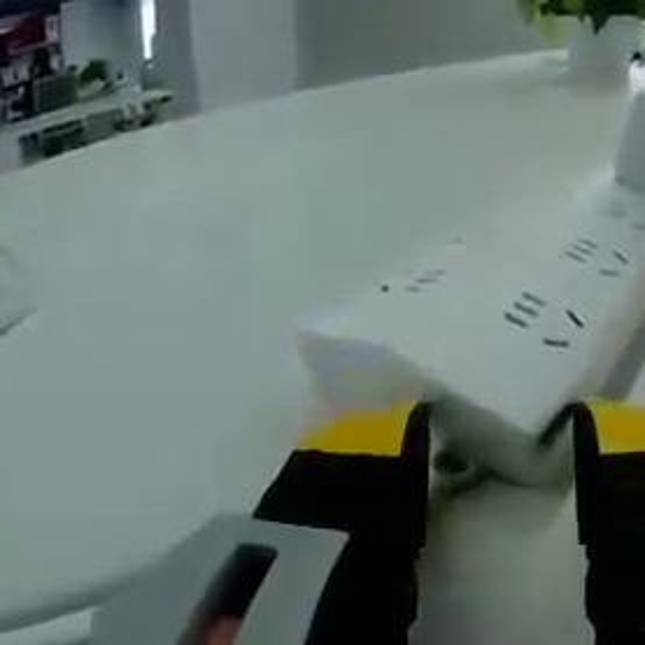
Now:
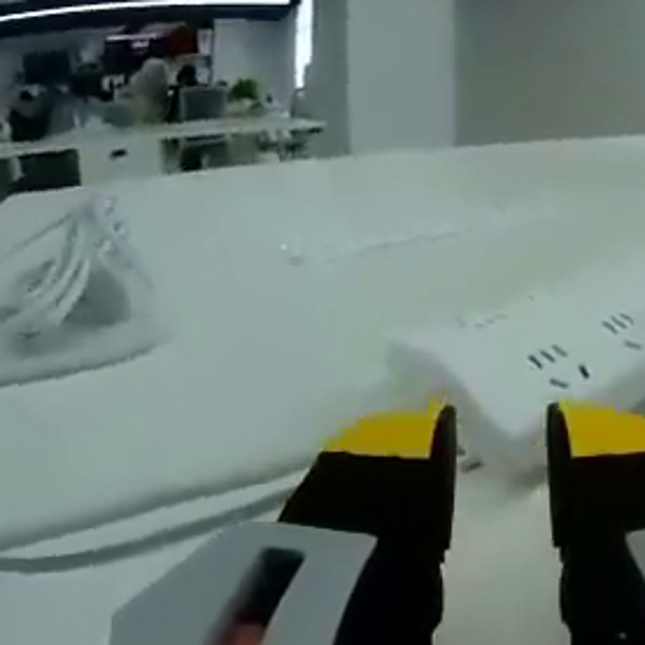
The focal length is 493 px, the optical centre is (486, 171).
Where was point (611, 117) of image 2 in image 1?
[458, 47]
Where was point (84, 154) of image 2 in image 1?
out of view
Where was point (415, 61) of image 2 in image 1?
[258, 15]
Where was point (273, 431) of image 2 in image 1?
[118, 371]
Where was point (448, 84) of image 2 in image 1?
[292, 34]
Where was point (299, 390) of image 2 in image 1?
[139, 331]
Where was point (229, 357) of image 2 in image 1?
[81, 315]
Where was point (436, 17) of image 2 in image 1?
out of view
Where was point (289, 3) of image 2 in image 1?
out of view
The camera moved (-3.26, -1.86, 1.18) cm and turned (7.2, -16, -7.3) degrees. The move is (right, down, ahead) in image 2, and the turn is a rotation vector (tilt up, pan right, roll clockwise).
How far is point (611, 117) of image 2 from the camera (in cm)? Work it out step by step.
Same point in image 1: (458, 47)
Lens distortion: small
Without the rotation = (458, 47) rotated by (-7.2, 16, 7.3) degrees = (609, 115)
Disparity in x = 609 − 611 = -2 px, too small to triangulate
Estimated depth ≈ 280.5 cm
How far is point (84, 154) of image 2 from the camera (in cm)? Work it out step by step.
Same point in image 1: out of view, so can't triangulate
Estimated depth ≈ 156.9 cm
